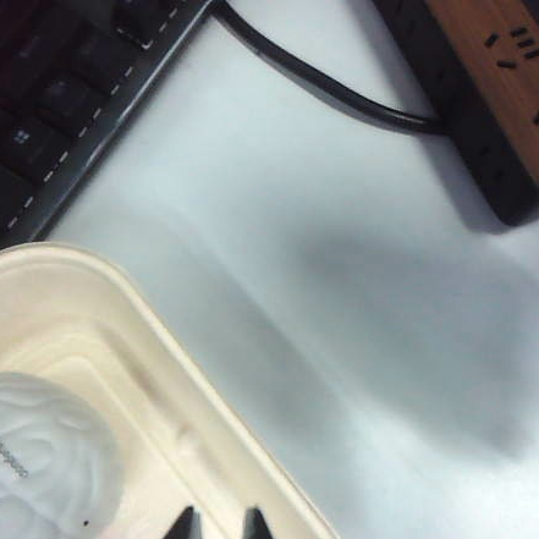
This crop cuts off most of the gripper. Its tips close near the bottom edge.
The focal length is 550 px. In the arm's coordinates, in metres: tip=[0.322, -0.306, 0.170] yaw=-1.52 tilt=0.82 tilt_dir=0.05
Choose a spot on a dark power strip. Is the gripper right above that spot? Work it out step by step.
Dark power strip: pixel (499, 66)
Going straight down, the gripper lands at: (247, 493)
Gap right in the picture ~ 0.103 m
Gap up in the picture ~ 0.179 m
Picture right, in the arm's axes = (cos(yaw), sin(yaw)) = (cos(-1.52), sin(-1.52)) = (0.051, -0.999)
Picture up, in the arm's axes = (-sin(yaw), cos(yaw)) = (0.999, 0.051)
Move = gap right * picture right + gap up * picture up = 0.103 * (0.051, -0.999) + 0.179 * (0.999, 0.051) = (0.184, -0.094) m
Target = tip + move = (0.322, -0.306) + (0.184, -0.094) = (0.506, -0.400) m
Distance to move = sqrt(0.184**2 + (-0.094)**2) = 0.207 m
Lined up (within 0.02 m)? 0.207 >= 0.02, so no
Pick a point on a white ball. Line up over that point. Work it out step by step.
White ball: pixel (23, 467)
Going straight down, the gripper lands at: (247, 493)
Gap right in the picture ~ -0.070 m
Gap up in the picture ~ 0.007 m
Picture right, in the arm's axes = (cos(yaw), sin(yaw)) = (cos(-1.52), sin(-1.52)) = (0.051, -0.999)
Picture up, in the arm's axes = (-sin(yaw), cos(yaw)) = (0.999, 0.051)
Move = gap right * picture right + gap up * picture up = -0.070 * (0.051, -0.999) + 0.007 * (0.999, 0.051) = (0.003, 0.070) m
Target = tip + move = (0.322, -0.306) + (0.003, 0.070) = (0.325, -0.236) m
Distance to move = sqrt(0.003**2 + 0.070**2) = 0.070 m
Lined up before the move (within 0.02 m)? 0.070 >= 0.02, so no
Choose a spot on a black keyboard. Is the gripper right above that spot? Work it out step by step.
Black keyboard: pixel (4, 94)
Going straight down, the gripper lands at: (247, 493)
Gap right in the picture ~ -0.101 m
Gap up in the picture ~ 0.146 m
Picture right, in the arm's axes = (cos(yaw), sin(yaw)) = (cos(-1.52), sin(-1.52)) = (0.051, -0.999)
Picture up, in the arm's axes = (-sin(yaw), cos(yaw)) = (0.999, 0.051)
Move = gap right * picture right + gap up * picture up = -0.101 * (0.051, -0.999) + 0.146 * (0.999, 0.051) = (0.141, 0.108) m
Target = tip + move = (0.322, -0.306) + (0.141, 0.108) = (0.463, -0.198) m
Distance to move = sqrt(0.141**2 + 0.108**2) = 0.178 m
Lined up (within 0.02 m)? 0.178 >= 0.02, so no
